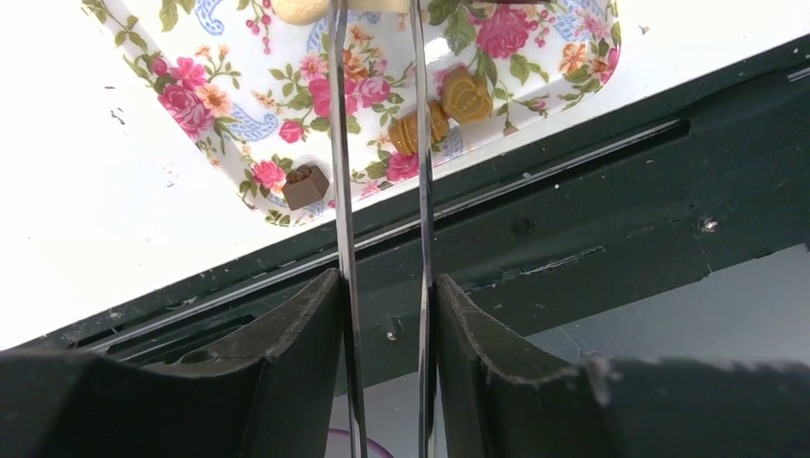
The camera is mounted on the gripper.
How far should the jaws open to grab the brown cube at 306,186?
2.6cm
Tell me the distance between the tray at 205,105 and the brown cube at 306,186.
6.7cm
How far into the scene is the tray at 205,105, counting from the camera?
21.7cm
